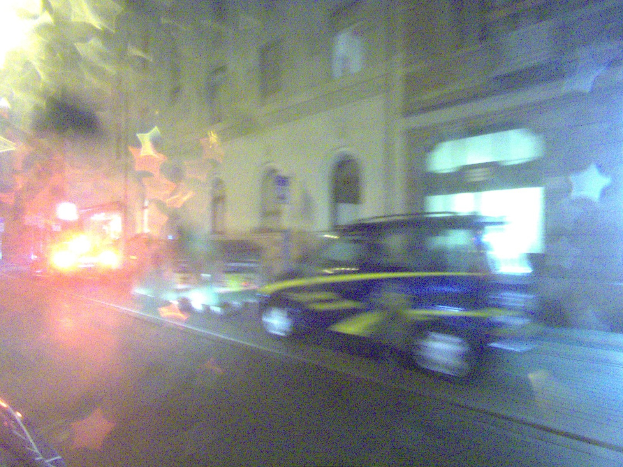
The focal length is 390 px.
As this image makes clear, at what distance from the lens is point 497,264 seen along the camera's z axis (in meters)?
3.56

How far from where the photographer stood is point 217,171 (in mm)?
13803

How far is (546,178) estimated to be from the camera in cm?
645

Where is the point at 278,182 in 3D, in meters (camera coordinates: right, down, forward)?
(-0.88, -1.33, 10.44)

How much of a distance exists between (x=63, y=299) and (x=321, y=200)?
7.02 m

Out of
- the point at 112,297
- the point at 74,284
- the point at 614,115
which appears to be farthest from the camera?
the point at 74,284

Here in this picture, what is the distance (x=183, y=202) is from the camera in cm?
1543

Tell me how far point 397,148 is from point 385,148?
0.44m

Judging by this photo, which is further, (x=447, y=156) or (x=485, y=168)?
(x=447, y=156)

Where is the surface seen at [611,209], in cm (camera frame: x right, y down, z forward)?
(466, -35, 582)

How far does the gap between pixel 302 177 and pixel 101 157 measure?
52.3 ft

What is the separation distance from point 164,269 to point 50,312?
8.54ft

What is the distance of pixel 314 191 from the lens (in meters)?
10.5

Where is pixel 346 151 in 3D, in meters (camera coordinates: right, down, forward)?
(0.89, -2.02, 9.86)

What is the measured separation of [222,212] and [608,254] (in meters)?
11.5

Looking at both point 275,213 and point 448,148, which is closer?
point 448,148

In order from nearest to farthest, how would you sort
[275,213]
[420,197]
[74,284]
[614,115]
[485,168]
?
[614,115] → [485,168] → [420,197] → [275,213] → [74,284]

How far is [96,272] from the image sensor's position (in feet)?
44.9

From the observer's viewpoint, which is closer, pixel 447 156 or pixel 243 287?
pixel 243 287

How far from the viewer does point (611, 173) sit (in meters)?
5.81

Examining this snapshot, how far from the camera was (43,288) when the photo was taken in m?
12.9

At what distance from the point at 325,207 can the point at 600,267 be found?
6.18 meters

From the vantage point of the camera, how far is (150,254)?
8.25 meters
